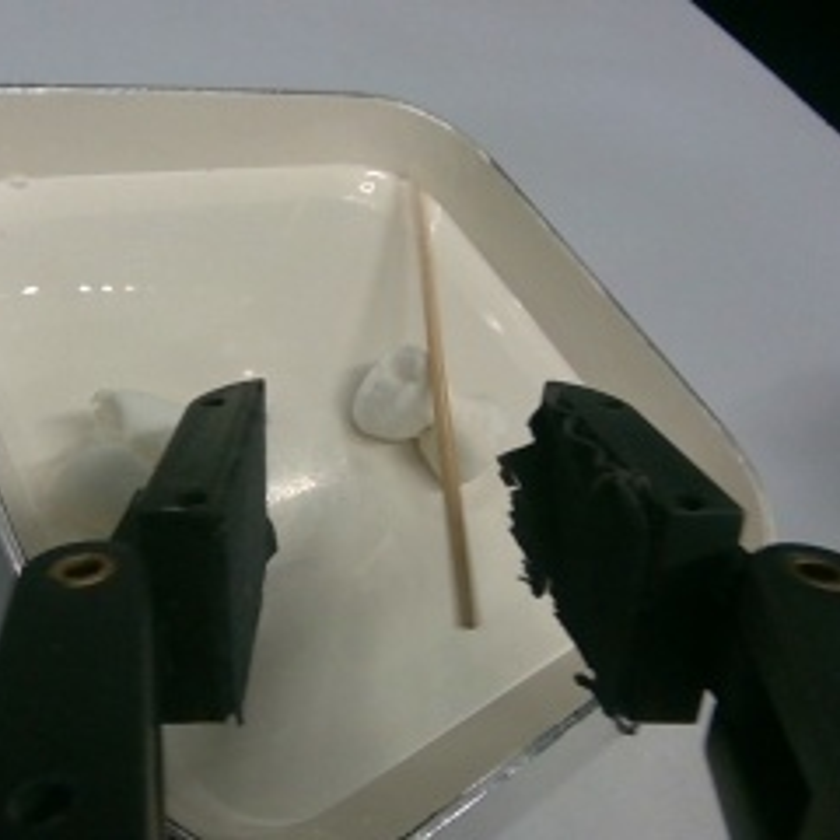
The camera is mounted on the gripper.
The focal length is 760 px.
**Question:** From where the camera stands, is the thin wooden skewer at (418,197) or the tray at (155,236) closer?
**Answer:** tray

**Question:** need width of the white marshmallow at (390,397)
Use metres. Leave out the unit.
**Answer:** 0.015

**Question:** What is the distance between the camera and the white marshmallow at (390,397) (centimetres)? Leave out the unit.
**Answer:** 14.8

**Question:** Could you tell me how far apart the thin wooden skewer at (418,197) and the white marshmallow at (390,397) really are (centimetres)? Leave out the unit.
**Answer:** 8.6

